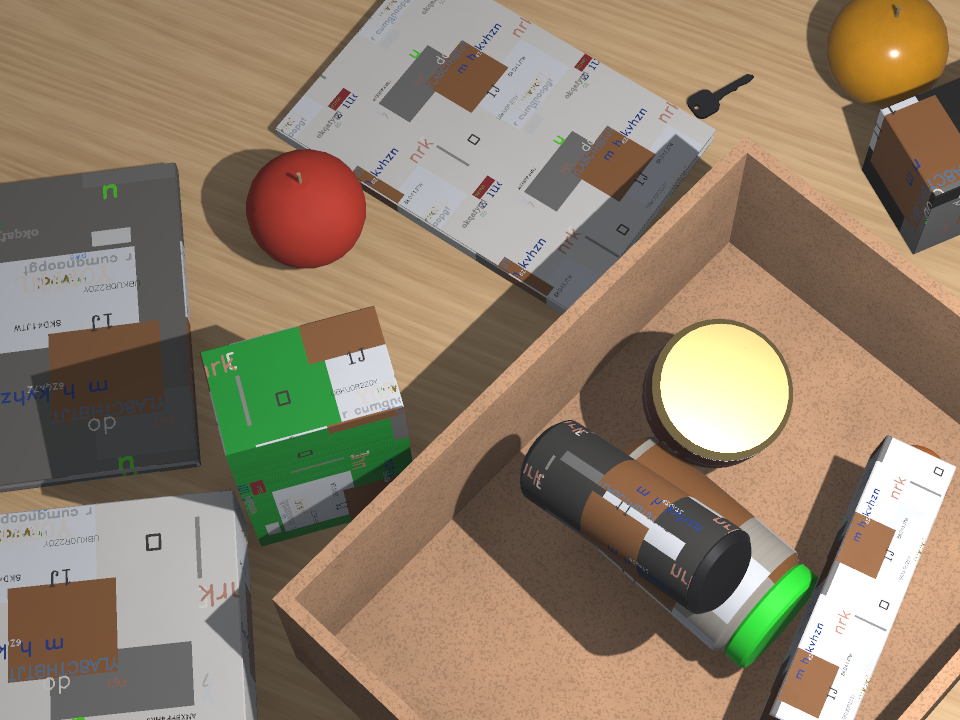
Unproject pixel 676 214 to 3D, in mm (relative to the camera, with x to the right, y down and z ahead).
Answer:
(117, -87, 1164)

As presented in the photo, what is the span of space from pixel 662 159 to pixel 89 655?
495 mm

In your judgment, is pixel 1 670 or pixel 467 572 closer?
pixel 1 670

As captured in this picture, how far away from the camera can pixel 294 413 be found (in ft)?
3.53

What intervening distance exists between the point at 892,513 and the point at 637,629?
174 mm

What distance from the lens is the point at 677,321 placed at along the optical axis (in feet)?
4.15

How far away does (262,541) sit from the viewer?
3.946 feet

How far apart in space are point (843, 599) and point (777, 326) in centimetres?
23.1

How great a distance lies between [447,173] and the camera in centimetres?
130.3

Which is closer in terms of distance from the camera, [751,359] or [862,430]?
[751,359]

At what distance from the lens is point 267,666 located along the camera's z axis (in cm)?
118.1

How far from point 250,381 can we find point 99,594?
0.17 m

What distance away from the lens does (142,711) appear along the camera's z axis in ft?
3.64

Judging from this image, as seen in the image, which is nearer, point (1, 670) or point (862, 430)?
point (1, 670)

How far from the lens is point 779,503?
1212mm

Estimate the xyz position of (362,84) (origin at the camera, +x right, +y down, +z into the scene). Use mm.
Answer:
(-80, -188, 1333)

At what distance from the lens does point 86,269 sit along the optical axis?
1279 millimetres

